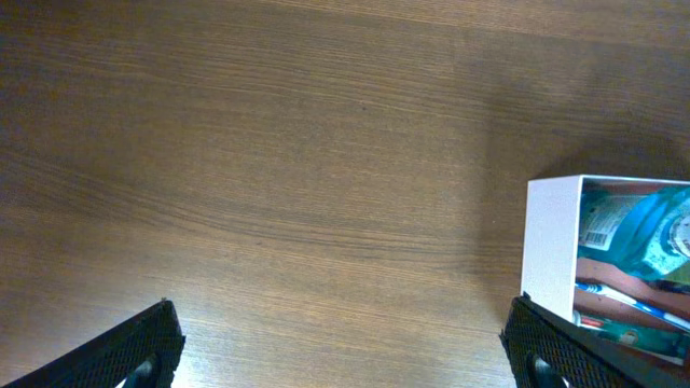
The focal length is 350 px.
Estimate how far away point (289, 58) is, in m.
0.401
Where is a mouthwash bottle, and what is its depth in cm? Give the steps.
Location: (633, 225)
Endpoints: (633, 195), (633, 275)
Size in the image = 275 - 195 = 80 px
Actual size ~ 6.7 cm
Distance from the camera = focal length * actual size / size in the image = 350 * 6.7 / 80 = 29.3 cm
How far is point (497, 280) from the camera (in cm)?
38.5
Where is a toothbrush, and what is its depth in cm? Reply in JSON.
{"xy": [602, 290], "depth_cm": 37.4}
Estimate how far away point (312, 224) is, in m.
0.396
